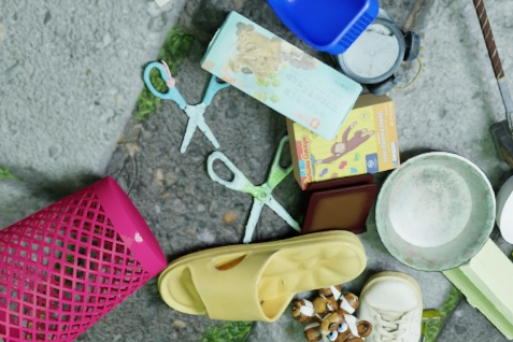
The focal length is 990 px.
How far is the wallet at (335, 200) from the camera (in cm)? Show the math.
Edge pixels: (305, 191), (377, 191)
True size across the line of sight ≈ 9.1 cm
Apparent size = 377 − 305 = 72 px
Distance = focal length × true size / apparent size = 990 × 9.1 / 72 = 125.1 cm
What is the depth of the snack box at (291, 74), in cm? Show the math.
Edge pixels: (213, 37), (347, 114)
True size across the line of sight ≈ 17.8 cm
Apparent size = √((347 − 213)² + (114 − 37)²) = 155 px
Distance = focal length × true size / apparent size = 990 × 17.8 / 155 = 113.7 cm
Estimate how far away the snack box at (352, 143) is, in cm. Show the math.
Edge pixels: (290, 151), (396, 127)
True size across the line of sight ≈ 13.3 cm
Apparent size = √((396 − 290)² + (151 − 127)²) = 109 px
Distance = focal length × true size / apparent size = 990 × 13.3 / 109 = 120.8 cm
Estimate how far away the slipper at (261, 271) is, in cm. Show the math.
Edge pixels: (160, 295), (366, 265)
True size across the line of sight ≈ 26.1 cm
Apparent size = √((366 − 160)² + (295 − 265)²) = 208 px
Distance = focal length × true size / apparent size = 990 × 26.1 / 208 = 124.2 cm
